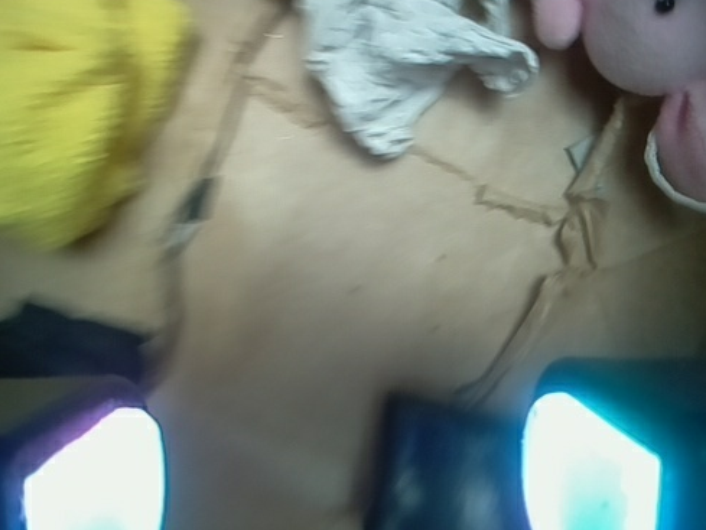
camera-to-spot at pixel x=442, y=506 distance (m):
0.124
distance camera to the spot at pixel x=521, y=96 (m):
0.140
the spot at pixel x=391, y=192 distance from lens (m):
0.142
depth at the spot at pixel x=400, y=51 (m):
0.111
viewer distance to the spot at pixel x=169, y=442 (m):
0.146
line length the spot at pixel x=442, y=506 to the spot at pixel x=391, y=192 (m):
0.086
